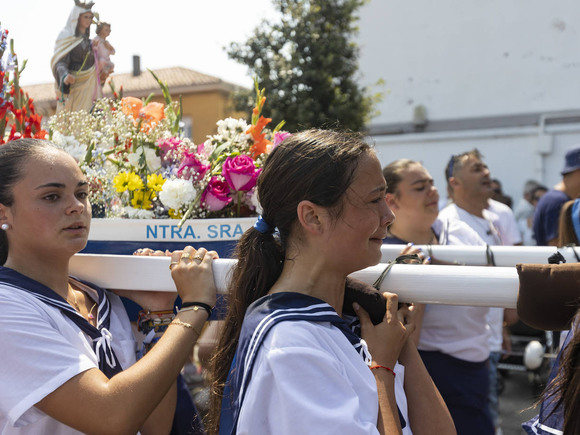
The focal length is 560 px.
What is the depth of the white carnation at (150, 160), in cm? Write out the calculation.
Opposite edges: (128, 159), (160, 159)
True size ≈ 10.9 cm
Apparent size = 160 − 128 = 32 px
Depth = focal length × true size ÷ apparent size = 560 × 10.9 ÷ 32 = 190.8 cm
